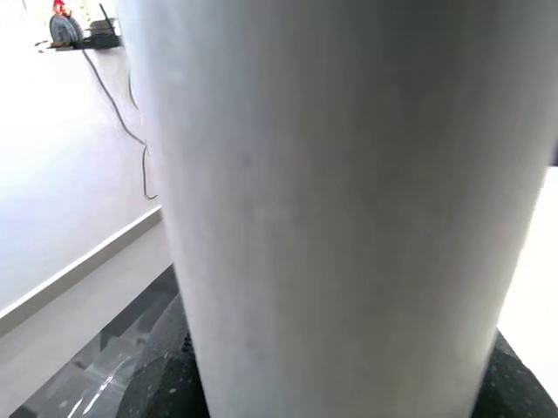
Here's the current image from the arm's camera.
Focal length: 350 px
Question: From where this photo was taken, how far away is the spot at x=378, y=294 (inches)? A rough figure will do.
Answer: The distance from the camera to the spot at x=378, y=294 is 2 in.

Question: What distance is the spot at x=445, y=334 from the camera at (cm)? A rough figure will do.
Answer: Seen from the camera, the spot at x=445, y=334 lies at a depth of 5 cm.

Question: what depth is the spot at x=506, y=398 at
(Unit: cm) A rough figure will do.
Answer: The camera sees the spot at x=506, y=398 at a depth of 6 cm.

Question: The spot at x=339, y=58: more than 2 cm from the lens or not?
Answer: Yes.

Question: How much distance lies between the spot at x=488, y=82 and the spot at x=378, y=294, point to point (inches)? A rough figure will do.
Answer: Going straight from the spot at x=488, y=82 to the spot at x=378, y=294 covers 1 in.

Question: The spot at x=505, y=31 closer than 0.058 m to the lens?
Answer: Yes.

